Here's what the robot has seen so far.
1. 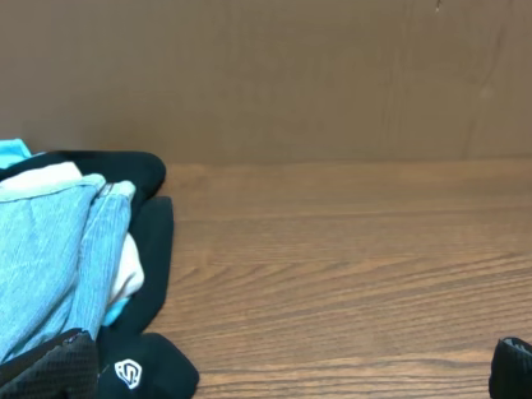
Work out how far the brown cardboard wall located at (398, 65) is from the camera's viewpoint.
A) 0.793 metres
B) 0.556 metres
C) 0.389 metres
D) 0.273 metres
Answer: B) 0.556 metres
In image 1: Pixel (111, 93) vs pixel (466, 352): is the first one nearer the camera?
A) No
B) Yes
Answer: A) No
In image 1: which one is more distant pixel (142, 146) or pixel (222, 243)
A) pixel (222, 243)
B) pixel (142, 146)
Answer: B) pixel (142, 146)
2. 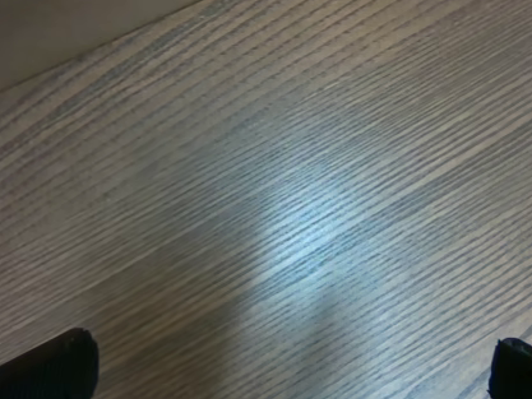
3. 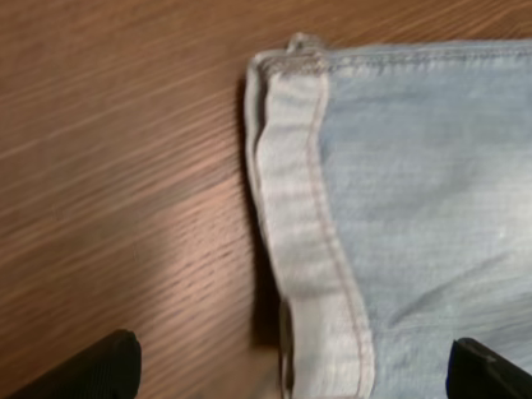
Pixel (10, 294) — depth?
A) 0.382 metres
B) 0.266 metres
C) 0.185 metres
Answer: C) 0.185 metres
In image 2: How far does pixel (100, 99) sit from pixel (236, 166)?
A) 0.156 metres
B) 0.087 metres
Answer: B) 0.087 metres
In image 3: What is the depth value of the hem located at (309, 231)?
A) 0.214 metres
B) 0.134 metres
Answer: A) 0.214 metres
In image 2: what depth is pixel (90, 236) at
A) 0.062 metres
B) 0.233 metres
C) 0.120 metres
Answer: B) 0.233 metres
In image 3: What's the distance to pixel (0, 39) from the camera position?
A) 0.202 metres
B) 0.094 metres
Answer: A) 0.202 metres
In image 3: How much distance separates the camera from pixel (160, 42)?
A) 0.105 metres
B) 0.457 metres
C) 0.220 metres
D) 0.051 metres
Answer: C) 0.220 metres
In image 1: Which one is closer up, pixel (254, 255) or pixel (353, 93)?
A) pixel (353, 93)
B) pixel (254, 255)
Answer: B) pixel (254, 255)
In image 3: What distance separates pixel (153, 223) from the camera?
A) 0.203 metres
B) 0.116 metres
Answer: A) 0.203 metres
